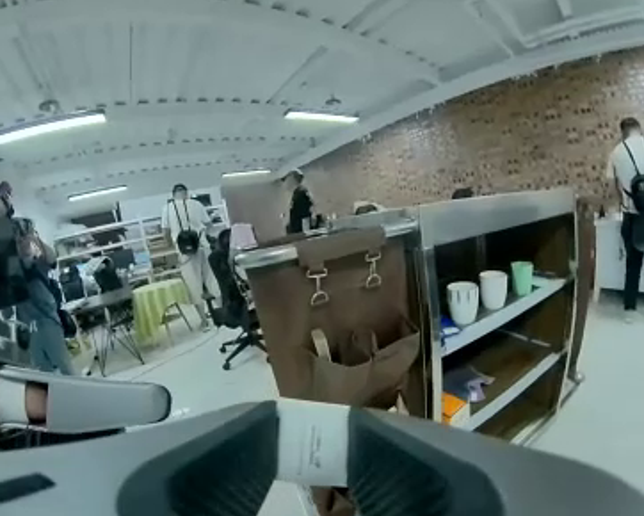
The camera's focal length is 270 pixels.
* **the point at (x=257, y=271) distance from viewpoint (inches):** 16.3
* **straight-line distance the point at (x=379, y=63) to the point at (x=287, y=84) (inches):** 46.4
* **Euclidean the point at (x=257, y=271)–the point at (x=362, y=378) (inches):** 9.7
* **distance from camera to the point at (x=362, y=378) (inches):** 16.4
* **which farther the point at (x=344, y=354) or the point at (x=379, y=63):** point at (x=379, y=63)
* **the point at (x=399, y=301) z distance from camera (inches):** 19.6
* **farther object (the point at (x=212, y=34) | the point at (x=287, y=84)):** point at (x=287, y=84)
